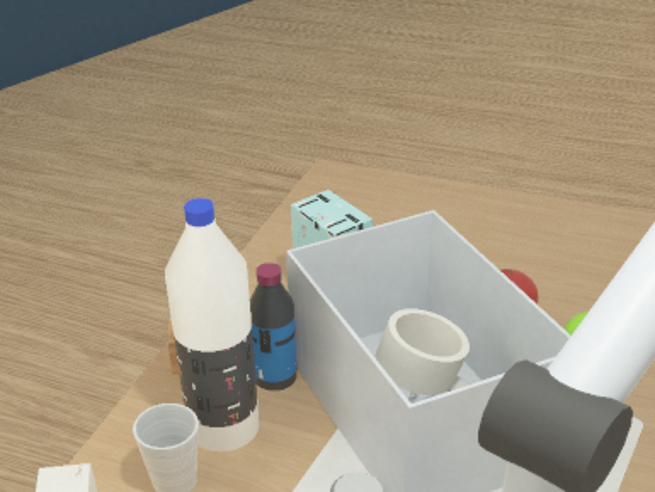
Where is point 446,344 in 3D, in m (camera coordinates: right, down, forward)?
(0.134, 0.113, 1.076)

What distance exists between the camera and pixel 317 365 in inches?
44.36

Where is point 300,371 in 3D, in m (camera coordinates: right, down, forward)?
(-0.035, 0.162, 1.198)

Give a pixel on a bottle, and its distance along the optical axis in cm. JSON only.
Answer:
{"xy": [273, 331], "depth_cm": 111.9}

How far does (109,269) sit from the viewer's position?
2735 mm

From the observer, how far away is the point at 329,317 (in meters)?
1.04

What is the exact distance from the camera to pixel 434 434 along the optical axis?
93.8 cm

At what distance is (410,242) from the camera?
1201 mm

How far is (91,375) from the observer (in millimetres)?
2343

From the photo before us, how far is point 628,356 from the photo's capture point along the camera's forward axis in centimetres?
52.3

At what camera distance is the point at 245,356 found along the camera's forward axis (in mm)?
1030
